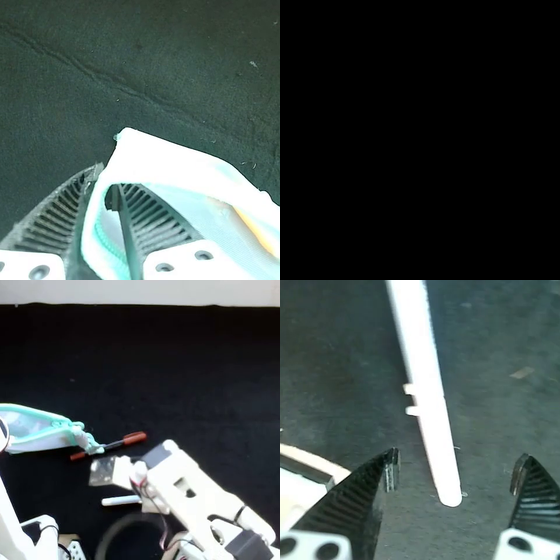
Operator: Quick one: depth of the white pen at <424, 397> (centimetres)?
Robot: 15.8
Operator: How far does the white pen at <424, 397> sit from the spot at <378, 308> (centimetres)?
Robot: 5.5
Operator: which is nearer, the spot at <378, 308> or the spot at <493, 522>
Robot: spot at <378, 308>
Operator: How far is the spot at <391, 294> away from the spot at <493, 522> (centimetres)?
Robot: 17.6
Operator: Depth to the spot at <391, 294>, please. (Unit: centimetres)
Robot: 13.3
Operator: How far into the scene is the spot at <367, 369>, counting from the camera (centimetres)?
Robot: 15.1
